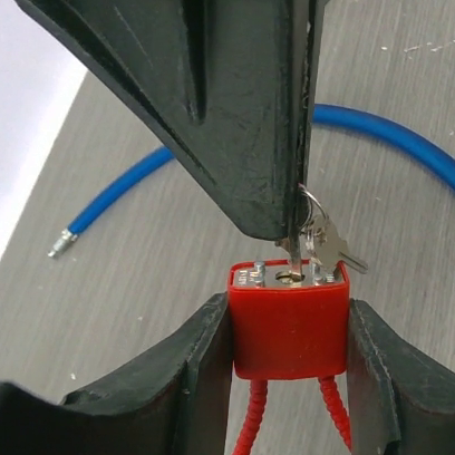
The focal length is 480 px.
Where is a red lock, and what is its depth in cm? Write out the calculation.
Location: (288, 315)
Endpoints: (288, 264), (288, 379)
Span in the image = 379 - 264 = 115 px
Physical span ≈ 3.3 cm
Distance = focal length × physical span / span in the image = 480 × 3.3 / 115 = 13.8 cm
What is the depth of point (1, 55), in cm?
53.3
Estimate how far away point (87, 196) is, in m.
0.46
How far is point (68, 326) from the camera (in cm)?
39.5
